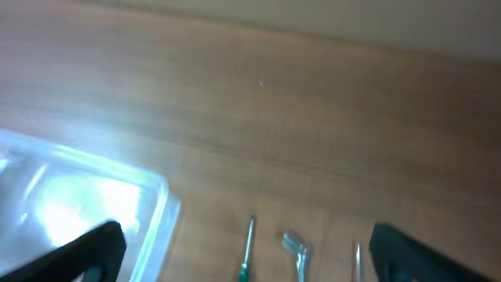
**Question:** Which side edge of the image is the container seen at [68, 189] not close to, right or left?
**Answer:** right

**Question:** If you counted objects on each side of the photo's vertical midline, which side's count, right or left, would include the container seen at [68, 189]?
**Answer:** left

